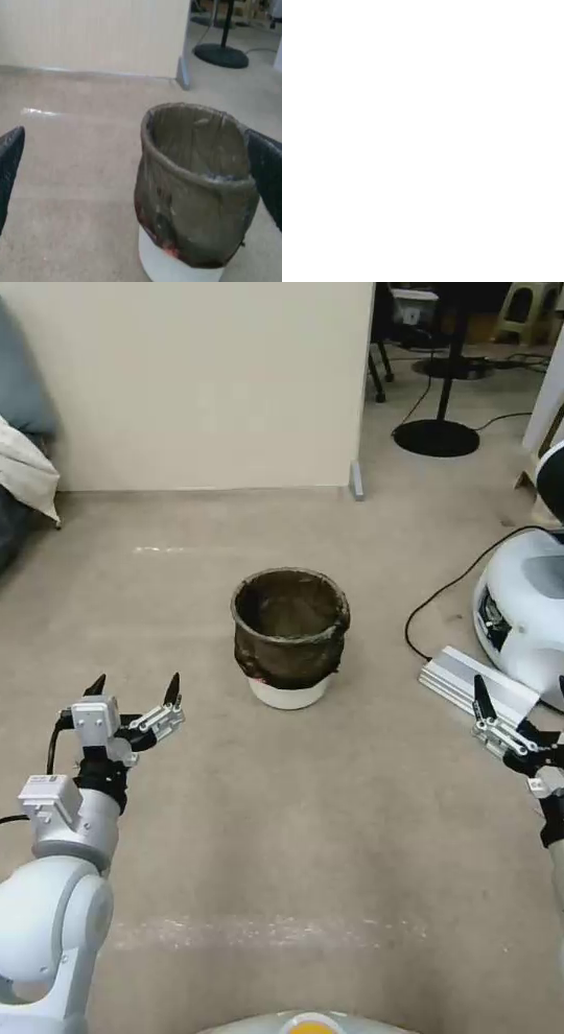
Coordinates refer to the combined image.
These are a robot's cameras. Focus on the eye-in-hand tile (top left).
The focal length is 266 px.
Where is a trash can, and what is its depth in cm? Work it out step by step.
Location: (194, 199)
Edges: (134, 196), (255, 209)
Size in pixels = sqrt((255 - 134)^2 + (209 - 196)^2) = 122 px
True size: about 22.0 cm
Distance = focal length * true size / size in pixels = 266 * 22.0 / 122 = 48.0 cm
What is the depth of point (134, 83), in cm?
142.7
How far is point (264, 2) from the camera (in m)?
3.729
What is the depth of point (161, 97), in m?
1.331
